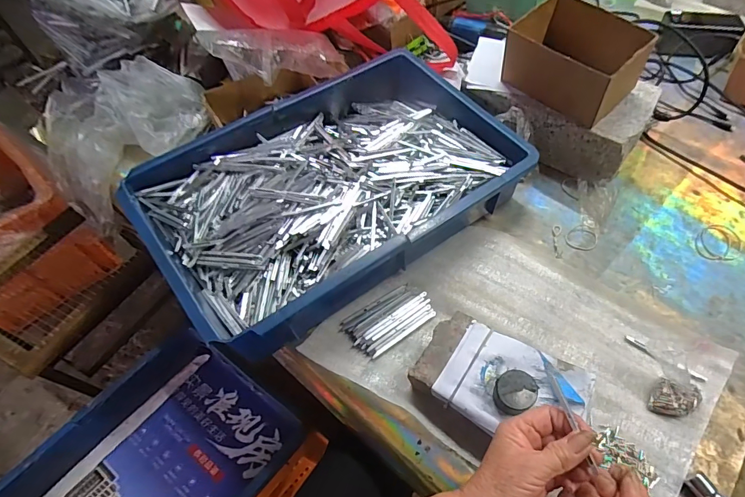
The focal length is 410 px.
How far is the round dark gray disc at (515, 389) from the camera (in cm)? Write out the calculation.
Edges: (492, 391), (538, 391)
Actual size ≈ 4.4 cm
Size in the image = 538 − 492 = 46 px
Depth = focal length × actual size ÷ size in the image = 410 × 4.4 ÷ 46 = 39.2 cm
